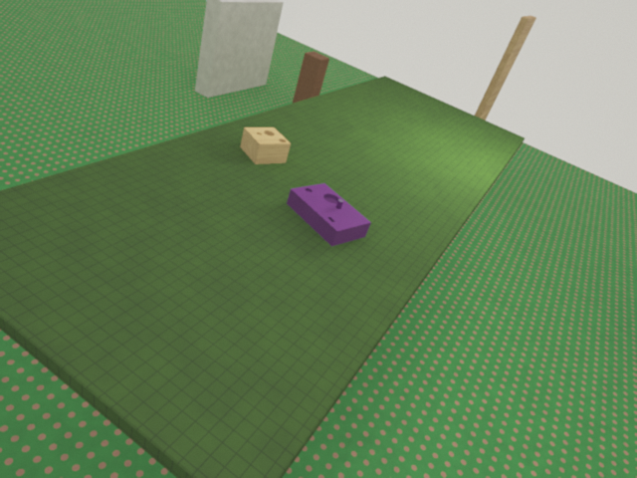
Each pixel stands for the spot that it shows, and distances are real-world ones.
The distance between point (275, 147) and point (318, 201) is 227 mm.
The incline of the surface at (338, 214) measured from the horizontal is 0 degrees.
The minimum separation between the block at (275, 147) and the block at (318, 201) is 159 mm.
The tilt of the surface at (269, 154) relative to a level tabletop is 90 degrees.
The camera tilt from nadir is 56 degrees.
